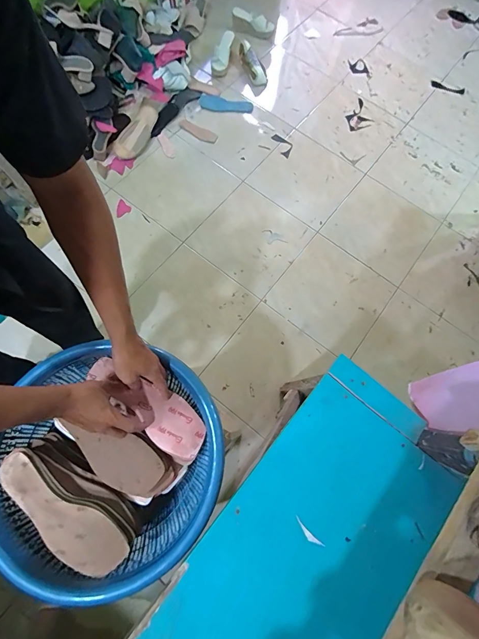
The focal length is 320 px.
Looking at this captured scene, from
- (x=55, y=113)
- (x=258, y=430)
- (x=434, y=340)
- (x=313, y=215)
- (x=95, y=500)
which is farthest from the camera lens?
(x=313, y=215)

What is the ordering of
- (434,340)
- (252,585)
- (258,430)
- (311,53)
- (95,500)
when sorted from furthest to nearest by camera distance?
1. (311,53)
2. (434,340)
3. (258,430)
4. (95,500)
5. (252,585)

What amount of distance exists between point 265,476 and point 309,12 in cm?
255.6

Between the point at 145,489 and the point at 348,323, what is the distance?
944 mm

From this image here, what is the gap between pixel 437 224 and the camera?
133.9 centimetres

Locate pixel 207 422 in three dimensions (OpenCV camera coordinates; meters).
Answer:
(-0.056, 0.181, 0.567)

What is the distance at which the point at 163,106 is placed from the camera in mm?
1478

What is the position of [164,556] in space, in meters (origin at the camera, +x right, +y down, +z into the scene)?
(-0.115, 0.362, 0.495)

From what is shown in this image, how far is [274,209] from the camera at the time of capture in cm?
135.8

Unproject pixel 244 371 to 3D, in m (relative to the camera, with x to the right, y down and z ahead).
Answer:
(0.016, 0.187, 1.155)

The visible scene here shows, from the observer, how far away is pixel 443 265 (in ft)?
4.243

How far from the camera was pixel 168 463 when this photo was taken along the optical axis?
59.1 cm

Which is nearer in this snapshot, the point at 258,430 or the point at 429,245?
the point at 258,430

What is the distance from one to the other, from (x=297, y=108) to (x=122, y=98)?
81.7cm

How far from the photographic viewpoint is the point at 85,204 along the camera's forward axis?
1.226 ft

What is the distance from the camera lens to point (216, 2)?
1.607 metres

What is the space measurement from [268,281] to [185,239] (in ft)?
1.225

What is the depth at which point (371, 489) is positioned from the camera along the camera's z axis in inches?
20.69

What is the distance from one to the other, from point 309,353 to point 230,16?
5.414ft

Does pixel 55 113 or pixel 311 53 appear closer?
pixel 55 113

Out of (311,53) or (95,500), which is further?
(311,53)

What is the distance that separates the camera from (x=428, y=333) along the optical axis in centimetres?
121.8

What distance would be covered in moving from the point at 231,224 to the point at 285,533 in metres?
1.110
